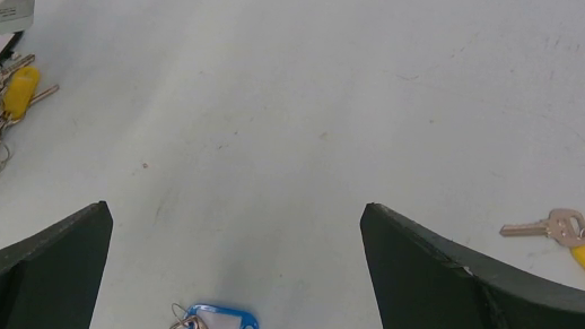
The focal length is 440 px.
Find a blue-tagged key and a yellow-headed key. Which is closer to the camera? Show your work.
Blue-tagged key: pixel (232, 327), depth ~ 28.3 cm
Yellow-headed key: pixel (24, 81), depth ~ 36.0 cm
Comparison: 28.3 < 36.0
Answer: blue-tagged key
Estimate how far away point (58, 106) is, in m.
0.354
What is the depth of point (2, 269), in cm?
9.0
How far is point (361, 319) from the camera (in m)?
0.279
